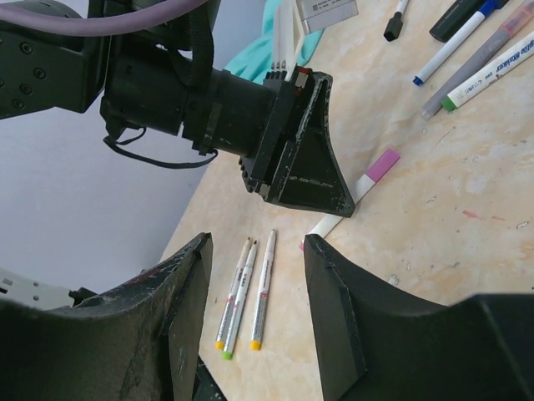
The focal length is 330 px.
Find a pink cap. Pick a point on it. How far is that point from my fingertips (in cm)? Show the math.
Where the fingertips would meet: pixel (258, 247), depth ≈ 14.9 cm
Pink cap: pixel (390, 158), depth ≈ 28.7 cm
Forward = object depth - fingertip depth = 28.7 - 14.9 = 13.8 cm
Right of the fingertips ≈ 11.2 cm
Down from the fingertips ≈ -6.0 cm
Straight-line distance = √(forward² + right² + down²) = √(13.8² + 11.2² + (-6.0)²) = 18.8 cm
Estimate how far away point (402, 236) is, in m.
0.24
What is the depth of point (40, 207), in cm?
60.8
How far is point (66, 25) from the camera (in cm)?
17.7
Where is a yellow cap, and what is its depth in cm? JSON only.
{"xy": [254, 344], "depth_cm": 30.7}
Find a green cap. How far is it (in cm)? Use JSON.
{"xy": [449, 106], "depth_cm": 25.8}
